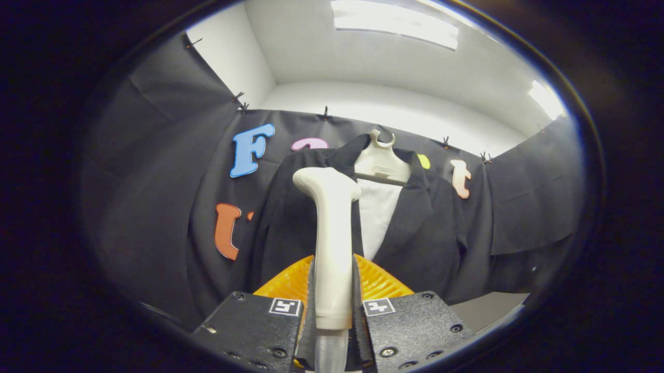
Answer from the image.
Operator: Give me the range from the camera to the cream-white garment steamer near 332,233. I need it in centimetres. A rough figure will do.
Robot: Roughly 13cm.
Operator: Which one is more distant from the lens: the spot at 337,258 or the black jacket near 430,233?
Robot: The black jacket near 430,233, I'd say.
Operator: Based on this photo, what's the distance between the cream-white garment steamer near 332,233 and the black jacket near 430,233? I need it in centimetres. A rough figure will do.
Robot: About 23cm, straight-line.
Operator: Depth to the spot at 257,82, please. I need it in centimetres. A rough figure will do.
Robot: Looks like 127cm.
